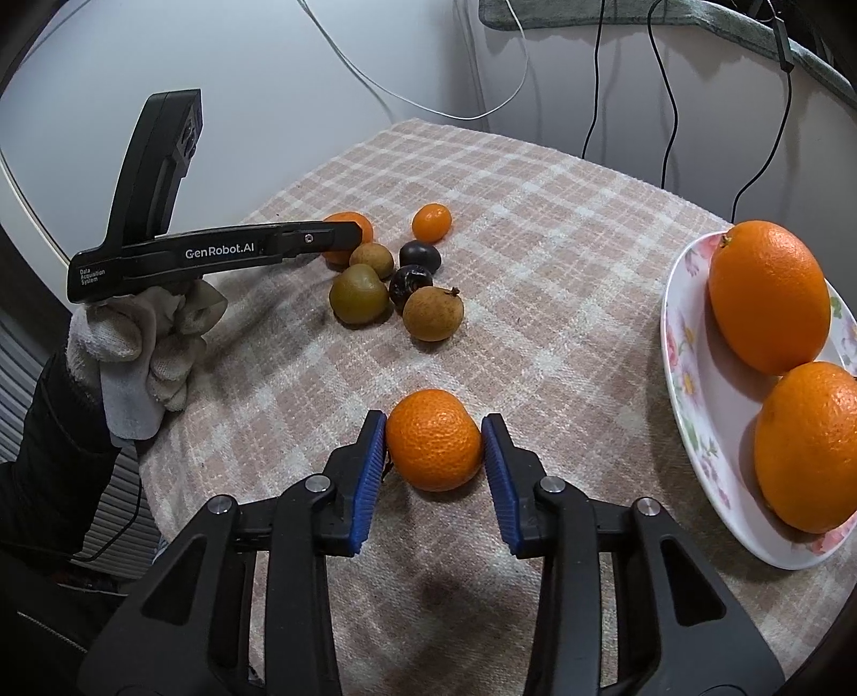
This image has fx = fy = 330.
width of the smaller mandarin seen at (434, 439)? (Unit: centimetres) A rough figure will do. Return JSON.
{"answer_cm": 3}
Which of the flowered plate seen at (691, 375) and the kumquat seen at (431, 222) is at the greater distance from the camera? Return JSON.
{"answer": "kumquat"}
At what distance from the camera does the smaller mandarin seen at (434, 439) appear? (Unit: centimetres) A rough figure will do. Return JSON.
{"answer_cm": 10}
